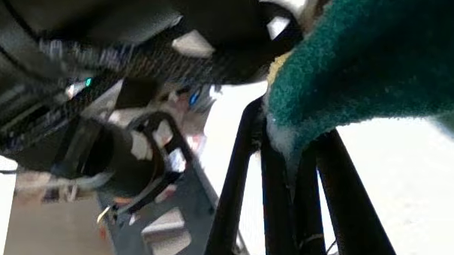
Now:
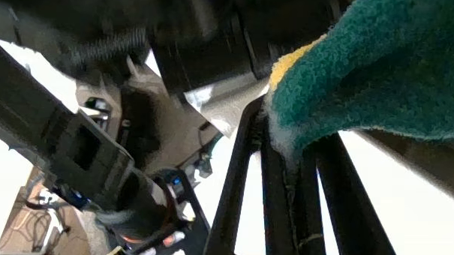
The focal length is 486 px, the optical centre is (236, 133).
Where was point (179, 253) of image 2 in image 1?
[174, 210]
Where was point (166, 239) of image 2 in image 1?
[158, 195]
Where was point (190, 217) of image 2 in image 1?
[181, 166]
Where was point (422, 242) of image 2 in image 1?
[450, 213]
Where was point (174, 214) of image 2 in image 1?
[162, 166]
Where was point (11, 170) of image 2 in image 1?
hidden
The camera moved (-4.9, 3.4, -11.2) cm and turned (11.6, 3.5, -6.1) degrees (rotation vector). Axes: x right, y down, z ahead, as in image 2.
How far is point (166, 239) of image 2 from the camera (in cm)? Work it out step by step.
Same point in image 1: (158, 195)
Lens distortion: small
Corrected for the turn = (158, 195) rotated by (-11.6, -3.5, 6.1) degrees = (111, 289)
Disparity in x = 111 - 166 = -55 px
Pixels from centre = 111 - 236 = -125 px
Depth = (focal length * move right - pixels from centre * move ahead) / disparity = (486 * (-4.9) - (-125) * (-11.2)) / (-55) = (-2381.4 - 1400) / (-55) = -3781.4 / (-55) = 68.8 cm
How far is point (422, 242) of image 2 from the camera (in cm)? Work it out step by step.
Same point in image 1: (450, 213)
Lens distortion: small
Corrected for the turn = (450, 213) rotated by (-11.6, -3.5, 6.1) degrees = (412, 338)
Disparity in y = 338 - 242 = 96 px
Pixels from centre = 338 - 133 = 205 px
Depth = (focal length * move down - pixels from centre * move ahead) / disparity = (486 * 3.4 - 205 * (-11.2)) / 96 = (1652.4 - (-2296)) / 96 = 3948.4 / 96 = 41.1 cm
